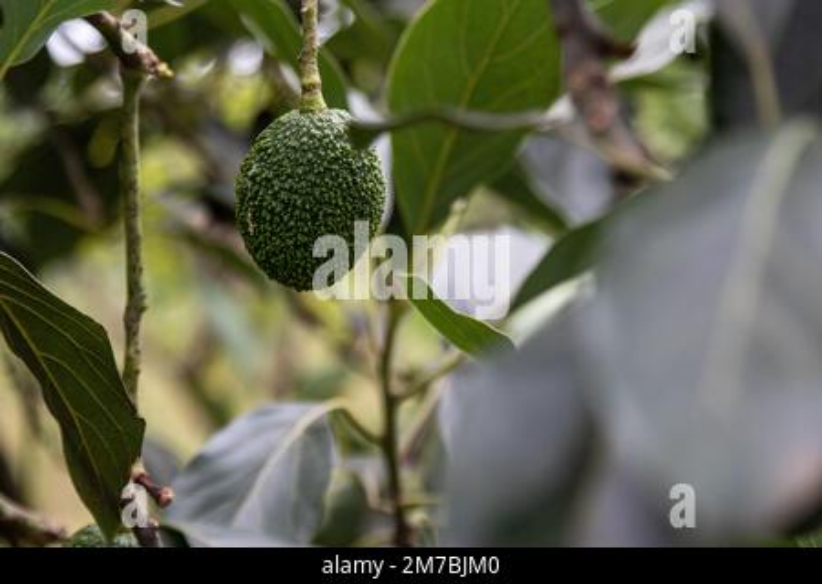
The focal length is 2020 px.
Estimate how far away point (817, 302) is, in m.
0.63
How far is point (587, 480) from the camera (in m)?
0.65
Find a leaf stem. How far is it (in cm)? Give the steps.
Pixel: (132, 229)
Edges: (132, 72), (136, 404)
Span in the image = √((136 − 132)² + (404 − 72)²) = 332 px
Real span ≈ 15.2 cm
Depth = focal length × real span ÷ span in the image = 2020 × 15.2 ÷ 332 = 92.5 cm
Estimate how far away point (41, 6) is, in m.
0.94
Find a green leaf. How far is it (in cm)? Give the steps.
Pixel: (258, 480)
Edges: (185, 533), (337, 407)
Span in the image = √((337 − 185)² + (533 − 407)²) = 197 px
Real span ≈ 10.5 cm
Depth = focal length × real span ÷ span in the image = 2020 × 10.5 ÷ 197 = 107.7 cm
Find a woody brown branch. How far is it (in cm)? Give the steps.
Pixel: (130, 41)
Edges: (92, 15), (168, 77)
Span in the image = √((168 − 92)² + (77 − 15)²) = 98 px
Real span ≈ 4.5 cm
Depth = focal length × real span ÷ span in the image = 2020 × 4.5 ÷ 98 = 92.8 cm
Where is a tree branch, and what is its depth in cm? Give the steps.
Pixel: (393, 429)
Edges: (388, 305), (399, 546)
Span in the image = √((399 − 388)² + (546 − 305)²) = 241 px
Real span ≈ 13.9 cm
Depth = focal length × real span ÷ span in the image = 2020 × 13.9 ÷ 241 = 116.5 cm
